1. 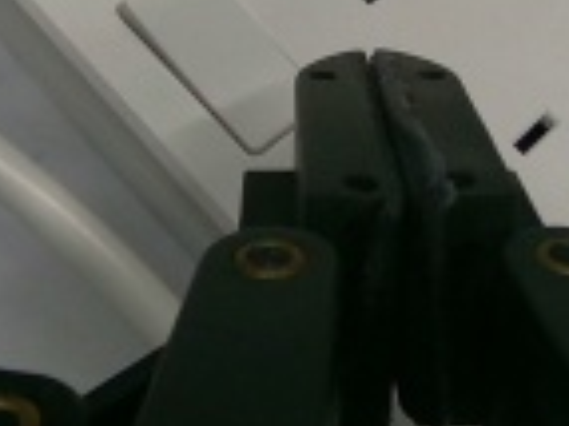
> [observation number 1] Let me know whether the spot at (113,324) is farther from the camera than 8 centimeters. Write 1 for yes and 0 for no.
1
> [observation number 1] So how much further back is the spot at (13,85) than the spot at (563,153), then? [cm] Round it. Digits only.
2
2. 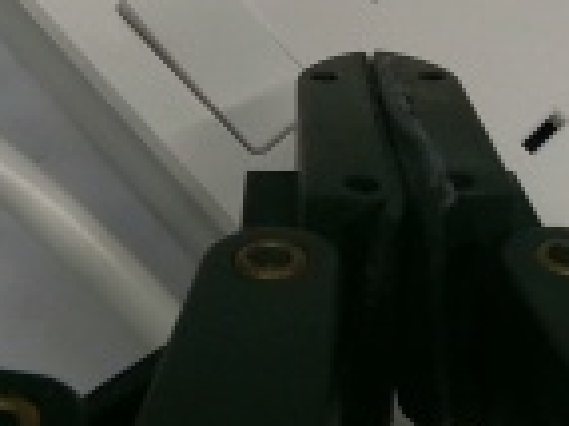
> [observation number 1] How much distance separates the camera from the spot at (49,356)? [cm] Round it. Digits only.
13
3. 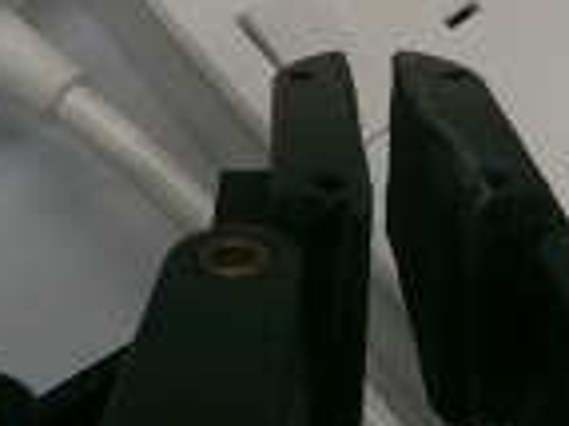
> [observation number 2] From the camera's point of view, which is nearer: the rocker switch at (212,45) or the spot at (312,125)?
spot at (312,125)
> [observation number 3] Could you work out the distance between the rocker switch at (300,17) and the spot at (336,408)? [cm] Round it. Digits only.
7
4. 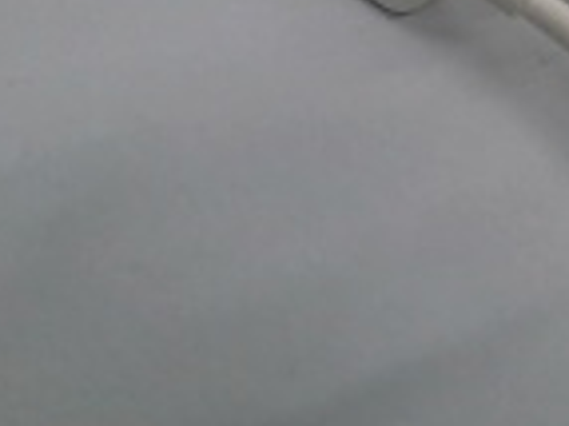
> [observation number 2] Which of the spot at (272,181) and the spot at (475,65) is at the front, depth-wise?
spot at (272,181)
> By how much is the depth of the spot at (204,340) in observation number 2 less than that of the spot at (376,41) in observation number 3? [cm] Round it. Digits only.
7
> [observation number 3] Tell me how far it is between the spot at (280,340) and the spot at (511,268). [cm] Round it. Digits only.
3
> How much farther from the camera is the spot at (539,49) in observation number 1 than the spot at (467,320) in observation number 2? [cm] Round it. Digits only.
4
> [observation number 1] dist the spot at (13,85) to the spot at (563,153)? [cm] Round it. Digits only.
9
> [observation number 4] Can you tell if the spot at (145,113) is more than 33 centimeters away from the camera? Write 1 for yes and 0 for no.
0
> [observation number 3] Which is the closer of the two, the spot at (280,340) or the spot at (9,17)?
spot at (280,340)
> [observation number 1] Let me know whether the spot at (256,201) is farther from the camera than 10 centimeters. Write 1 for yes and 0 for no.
0
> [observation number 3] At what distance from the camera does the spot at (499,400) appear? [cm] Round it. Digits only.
8
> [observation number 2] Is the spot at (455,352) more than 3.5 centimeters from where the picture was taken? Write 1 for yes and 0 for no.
1
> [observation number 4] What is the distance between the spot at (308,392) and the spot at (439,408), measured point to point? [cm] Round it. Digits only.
2
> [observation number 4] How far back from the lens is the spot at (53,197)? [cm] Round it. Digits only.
15
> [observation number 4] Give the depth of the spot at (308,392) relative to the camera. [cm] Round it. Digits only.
14
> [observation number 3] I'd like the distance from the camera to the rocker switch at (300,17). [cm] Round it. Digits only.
14
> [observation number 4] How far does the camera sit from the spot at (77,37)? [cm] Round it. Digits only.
17
